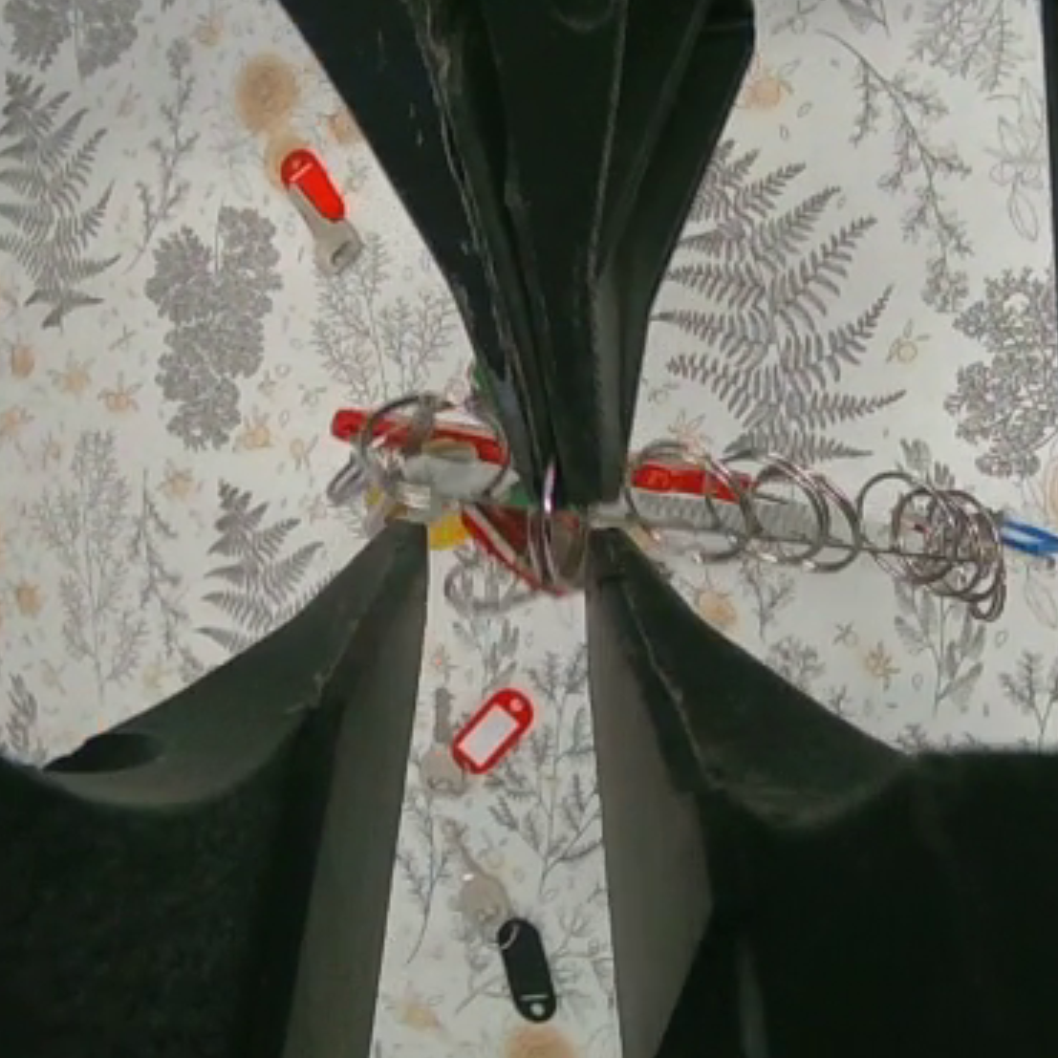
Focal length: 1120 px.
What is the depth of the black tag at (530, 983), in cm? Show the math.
True size ≈ 4.8 cm
Edge pixels: (513, 918), (540, 1021)
Size in pixels = √((540 − 513)² + (1021 − 918)²) = 106 px
Depth = focal length × true size ÷ size in pixels = 1120 × 4.8 ÷ 106 = 50.7 cm
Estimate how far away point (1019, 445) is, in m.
0.43
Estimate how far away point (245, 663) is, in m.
0.09
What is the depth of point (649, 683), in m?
0.09
